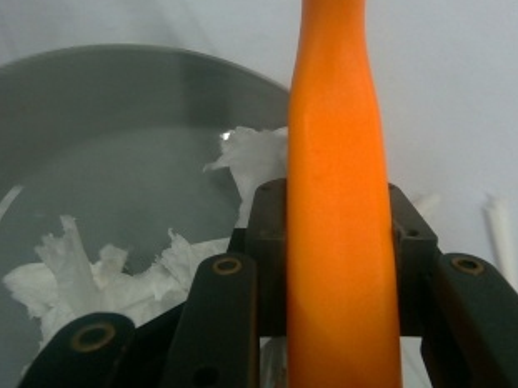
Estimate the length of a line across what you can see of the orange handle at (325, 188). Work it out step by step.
Actual size ≈ 2.2 cm
Endpoints: (288, 190), (386, 186)
Apparent size = sqrt((386 - 288)^2 + (190 - 186)^2) = 98 px
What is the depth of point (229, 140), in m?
0.17
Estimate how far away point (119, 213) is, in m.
0.16
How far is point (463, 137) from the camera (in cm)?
18.6
